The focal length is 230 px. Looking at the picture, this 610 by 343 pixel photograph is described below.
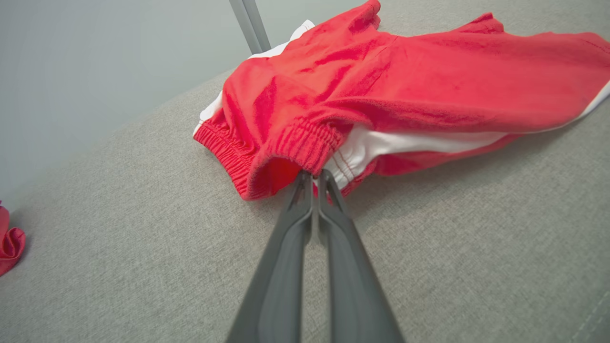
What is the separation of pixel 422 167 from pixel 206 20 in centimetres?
62.5

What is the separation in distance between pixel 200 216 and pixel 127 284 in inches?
2.41

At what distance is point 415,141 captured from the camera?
0.123 meters

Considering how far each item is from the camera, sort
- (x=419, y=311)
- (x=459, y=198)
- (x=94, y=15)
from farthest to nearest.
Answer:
(x=94, y=15) → (x=459, y=198) → (x=419, y=311)

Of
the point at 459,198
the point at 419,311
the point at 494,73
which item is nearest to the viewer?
the point at 419,311

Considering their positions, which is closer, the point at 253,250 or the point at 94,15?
the point at 253,250

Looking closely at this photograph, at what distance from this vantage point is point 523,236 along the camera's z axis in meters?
0.125

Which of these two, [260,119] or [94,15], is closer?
[260,119]

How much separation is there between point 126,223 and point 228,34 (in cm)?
56.5

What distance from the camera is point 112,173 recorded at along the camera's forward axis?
0.235 metres

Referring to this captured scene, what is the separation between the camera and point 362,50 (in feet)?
0.802

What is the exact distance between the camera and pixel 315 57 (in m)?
0.267

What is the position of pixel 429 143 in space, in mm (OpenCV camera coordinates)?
(68, -11, 125)

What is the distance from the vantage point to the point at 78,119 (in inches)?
20.78

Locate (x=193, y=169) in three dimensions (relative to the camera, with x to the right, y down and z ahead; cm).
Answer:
(-9.8, 0.5, 20.4)

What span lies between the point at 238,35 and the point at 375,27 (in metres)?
0.440

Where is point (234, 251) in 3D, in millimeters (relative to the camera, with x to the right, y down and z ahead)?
(-45, 56, 147)

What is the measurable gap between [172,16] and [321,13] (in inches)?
16.21

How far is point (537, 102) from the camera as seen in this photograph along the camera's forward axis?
0.531 feet

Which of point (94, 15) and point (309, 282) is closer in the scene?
point (309, 282)

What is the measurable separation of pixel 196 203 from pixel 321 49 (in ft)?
0.736

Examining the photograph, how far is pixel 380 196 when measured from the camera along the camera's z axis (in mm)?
150

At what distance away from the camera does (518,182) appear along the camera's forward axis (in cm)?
14.0
